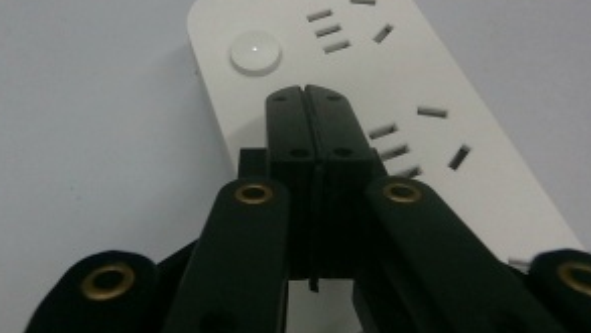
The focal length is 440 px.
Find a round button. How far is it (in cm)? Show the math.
Location: (257, 53)
Edges: (230, 53), (279, 53)
Apparent size = 279 - 230 = 49 px
Real size: about 1.4 cm
Depth = focal length * real size / apparent size = 440 * 1.4 / 49 = 12.6 cm
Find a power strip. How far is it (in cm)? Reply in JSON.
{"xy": [410, 67], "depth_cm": 12.2}
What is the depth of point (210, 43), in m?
0.130
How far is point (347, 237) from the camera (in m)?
0.083
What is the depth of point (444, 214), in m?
0.071
